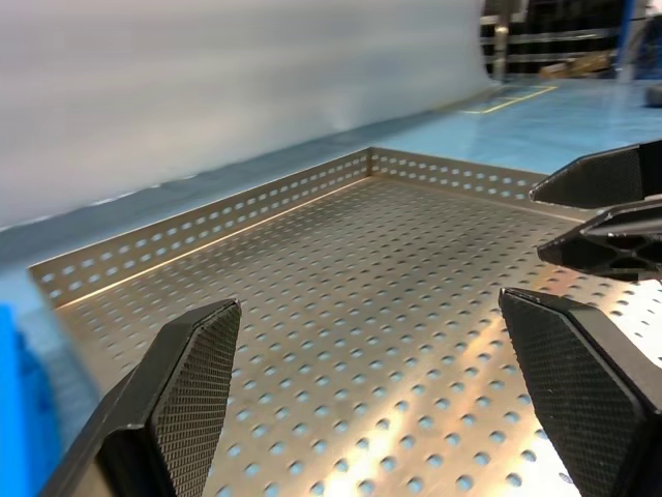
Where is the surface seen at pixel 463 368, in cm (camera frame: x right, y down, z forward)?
(7.3, 6.5, 22.5)

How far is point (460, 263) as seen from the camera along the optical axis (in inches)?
12.37

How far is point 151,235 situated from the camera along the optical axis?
0.36 metres

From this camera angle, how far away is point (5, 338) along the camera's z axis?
0.665 feet

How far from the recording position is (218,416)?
0.281 ft

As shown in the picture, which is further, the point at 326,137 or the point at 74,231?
the point at 326,137

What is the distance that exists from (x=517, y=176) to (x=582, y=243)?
0.894 feet

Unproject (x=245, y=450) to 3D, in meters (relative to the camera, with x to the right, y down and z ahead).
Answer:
(-0.041, 0.095, 0.192)

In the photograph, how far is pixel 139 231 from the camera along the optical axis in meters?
0.35

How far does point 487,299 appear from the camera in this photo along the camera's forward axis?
0.28m

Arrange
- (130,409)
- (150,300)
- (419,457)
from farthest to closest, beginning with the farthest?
(150,300)
(419,457)
(130,409)

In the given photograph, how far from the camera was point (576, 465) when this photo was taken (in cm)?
7.3

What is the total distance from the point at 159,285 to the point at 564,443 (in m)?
0.30

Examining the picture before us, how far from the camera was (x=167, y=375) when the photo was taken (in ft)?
0.22

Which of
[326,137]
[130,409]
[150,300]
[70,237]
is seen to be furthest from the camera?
[326,137]

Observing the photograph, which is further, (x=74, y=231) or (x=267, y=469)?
(x=74, y=231)

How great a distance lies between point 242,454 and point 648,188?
0.791ft

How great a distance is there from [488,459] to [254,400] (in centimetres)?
11.7

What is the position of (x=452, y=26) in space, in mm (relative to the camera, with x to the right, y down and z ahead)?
(267, -495, 897)

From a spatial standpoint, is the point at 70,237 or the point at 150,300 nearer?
the point at 150,300

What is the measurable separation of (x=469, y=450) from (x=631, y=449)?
137mm

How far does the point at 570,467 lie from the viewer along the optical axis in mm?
75

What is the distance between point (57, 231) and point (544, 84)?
1.21 metres
